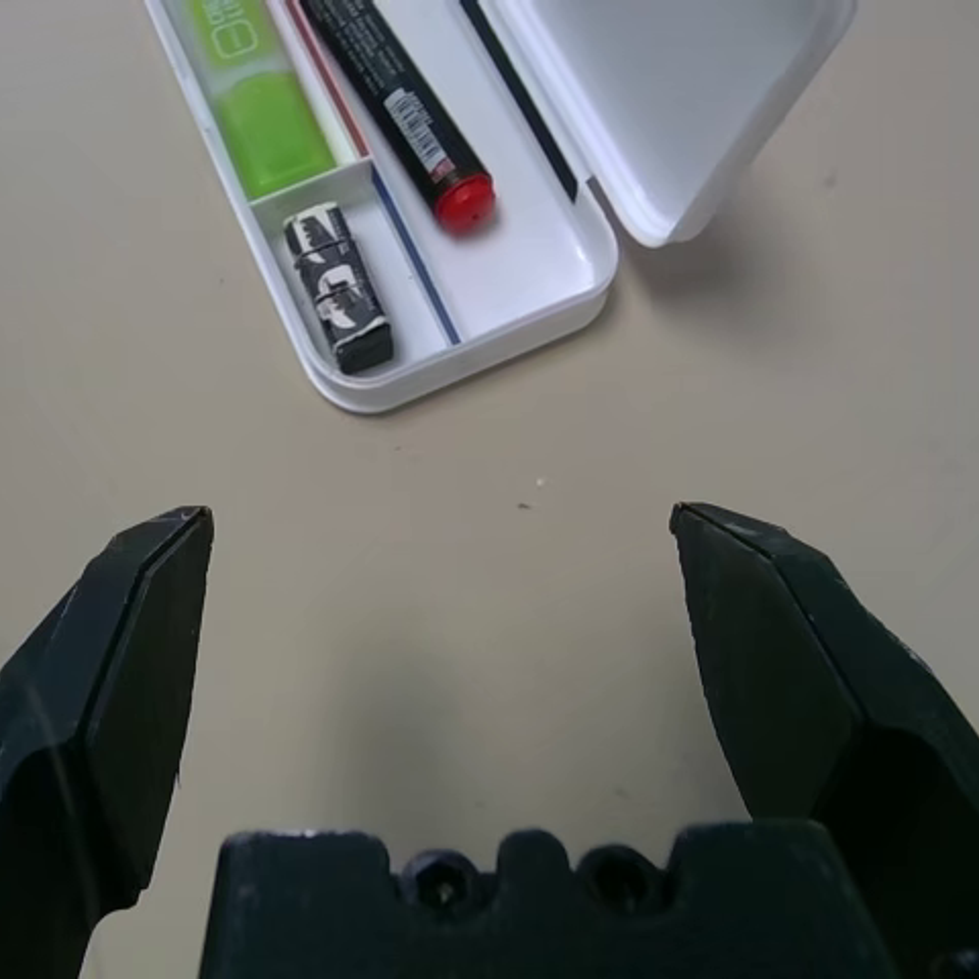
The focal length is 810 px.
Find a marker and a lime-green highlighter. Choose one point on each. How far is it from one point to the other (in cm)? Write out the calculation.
Marker: pixel (415, 121), depth ≈ 21.6 cm
Lime-green highlighter: pixel (278, 147), depth ≈ 21.7 cm
Difference across the image ≈ 3.8 cm
Depth difference = 21.7 - 21.6 = 0.1 cm
Straight-line distance = sqrt(difference across the image^2 + depth difference^2) = sqrt(3.8^2 + 0.1^2) = 3.8 cm
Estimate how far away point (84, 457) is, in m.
0.212
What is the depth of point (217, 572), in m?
0.203
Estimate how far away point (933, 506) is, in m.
0.199
